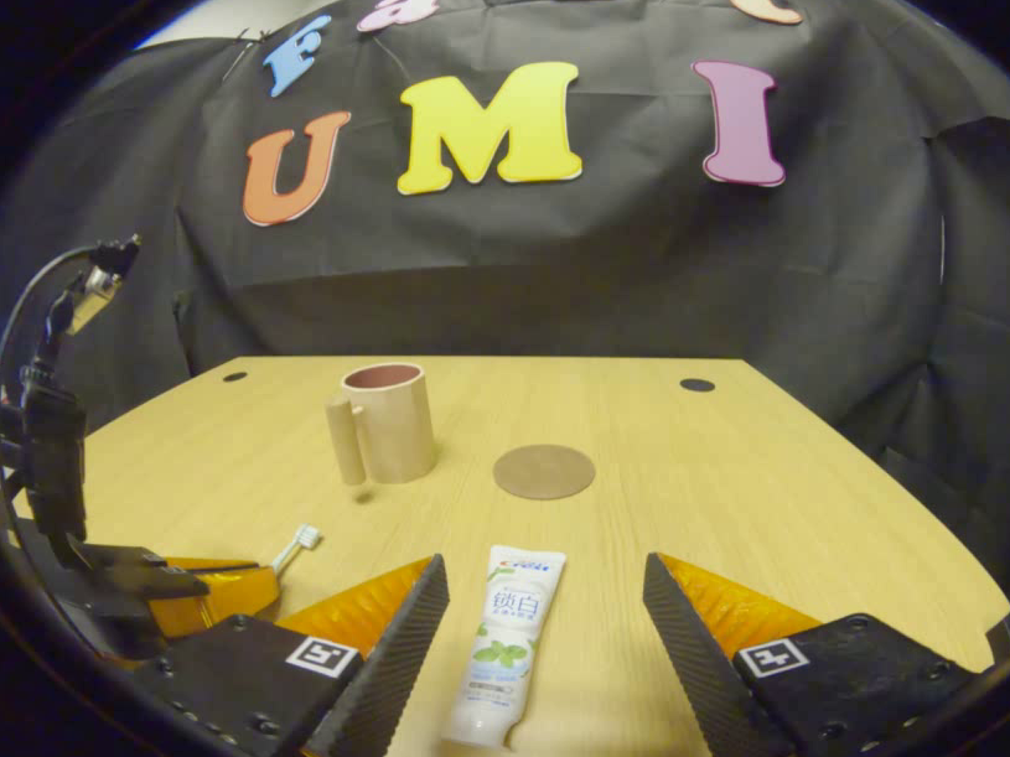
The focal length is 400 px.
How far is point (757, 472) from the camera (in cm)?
31.7
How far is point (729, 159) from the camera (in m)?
0.509
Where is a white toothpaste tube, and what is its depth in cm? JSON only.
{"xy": [506, 642], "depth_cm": 15.7}
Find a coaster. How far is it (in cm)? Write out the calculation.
Location: (544, 470)
Edges: (493, 472), (595, 472)
Apparent span = 595 − 493 = 102 px
Actual span ≈ 8.8 cm
Depth = focal length × actual span / apparent span = 400 × 8.8 / 102 = 34.5 cm
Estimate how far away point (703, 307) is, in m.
0.637
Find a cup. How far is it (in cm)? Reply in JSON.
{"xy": [386, 424], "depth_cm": 29.3}
